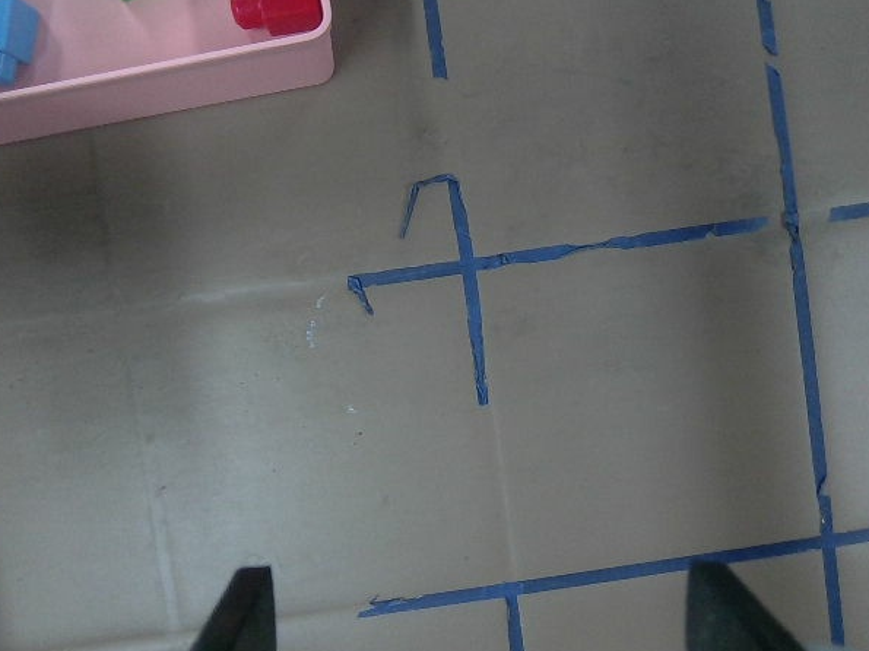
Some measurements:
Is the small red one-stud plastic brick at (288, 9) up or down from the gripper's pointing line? The gripper should go up.
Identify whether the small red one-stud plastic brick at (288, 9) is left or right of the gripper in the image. Pretty sure it's left.
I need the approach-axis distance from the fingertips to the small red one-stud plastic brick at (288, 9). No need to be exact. Roughly 31 cm ahead of the tips.
